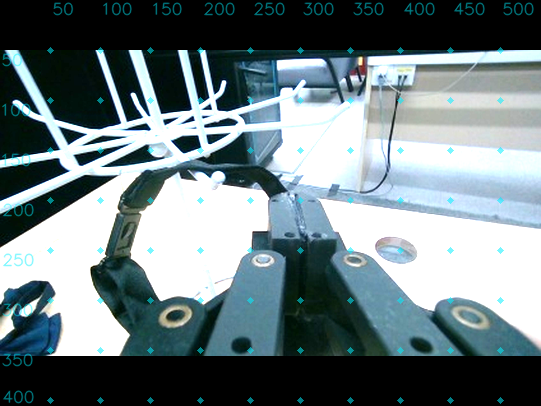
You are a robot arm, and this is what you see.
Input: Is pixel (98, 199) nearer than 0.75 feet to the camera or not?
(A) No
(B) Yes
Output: A
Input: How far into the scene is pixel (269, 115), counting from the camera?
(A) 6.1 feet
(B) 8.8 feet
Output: A
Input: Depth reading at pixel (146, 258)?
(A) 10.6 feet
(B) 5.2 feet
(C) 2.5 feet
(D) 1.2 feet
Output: D
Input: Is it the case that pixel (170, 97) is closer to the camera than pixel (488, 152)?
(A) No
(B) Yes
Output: B
